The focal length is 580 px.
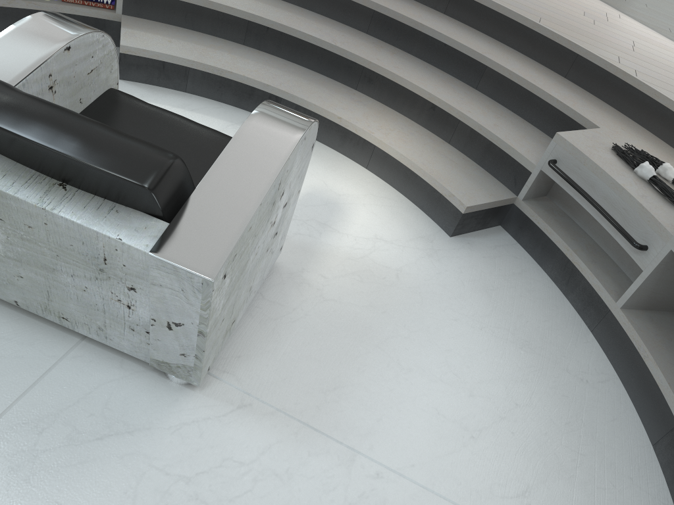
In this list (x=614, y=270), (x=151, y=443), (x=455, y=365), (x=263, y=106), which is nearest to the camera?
(x=151, y=443)

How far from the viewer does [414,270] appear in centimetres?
231

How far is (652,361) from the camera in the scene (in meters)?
2.04

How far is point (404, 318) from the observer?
2.08 meters

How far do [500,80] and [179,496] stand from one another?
2.43m

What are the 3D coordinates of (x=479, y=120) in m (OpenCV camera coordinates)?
(0.67, -0.55, 2.76)

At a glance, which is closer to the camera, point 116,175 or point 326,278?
point 116,175

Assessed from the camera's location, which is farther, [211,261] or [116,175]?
[211,261]

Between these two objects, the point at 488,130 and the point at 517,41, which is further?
the point at 517,41

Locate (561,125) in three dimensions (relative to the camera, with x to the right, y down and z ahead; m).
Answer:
(1.08, -0.53, 2.80)

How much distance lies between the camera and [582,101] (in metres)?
2.87

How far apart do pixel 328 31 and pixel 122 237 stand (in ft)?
7.08

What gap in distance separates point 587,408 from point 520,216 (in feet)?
3.10

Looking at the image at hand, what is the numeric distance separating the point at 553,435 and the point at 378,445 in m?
0.62

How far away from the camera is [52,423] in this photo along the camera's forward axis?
4.69ft

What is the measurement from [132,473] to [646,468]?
1575 mm

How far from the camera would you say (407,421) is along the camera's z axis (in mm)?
1747

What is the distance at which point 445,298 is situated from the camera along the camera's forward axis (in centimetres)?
224

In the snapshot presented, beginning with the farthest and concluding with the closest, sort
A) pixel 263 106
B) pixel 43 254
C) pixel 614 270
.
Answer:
pixel 614 270, pixel 263 106, pixel 43 254

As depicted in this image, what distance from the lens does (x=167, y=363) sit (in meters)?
1.55

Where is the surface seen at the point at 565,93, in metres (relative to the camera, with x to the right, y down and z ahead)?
(1.13, -0.70, 2.89)

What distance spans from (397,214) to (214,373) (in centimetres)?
120

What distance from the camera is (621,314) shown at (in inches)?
87.1
